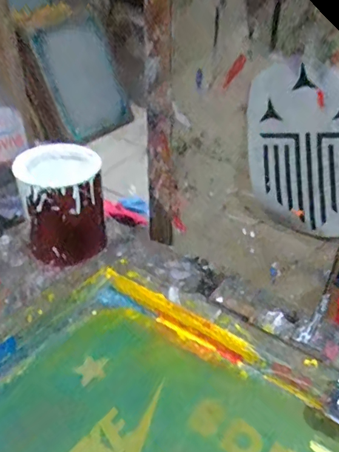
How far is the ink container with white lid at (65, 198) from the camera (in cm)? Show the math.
Endpoints: (59, 143), (59, 267)
Actual size: about 18.0 cm
Apparent size = 267 - 143 = 124 px
Focal length: about 460 px
Distance from the camera = focal length * actual size / apparent size = 460 * 18.0 / 124 = 66.8 cm
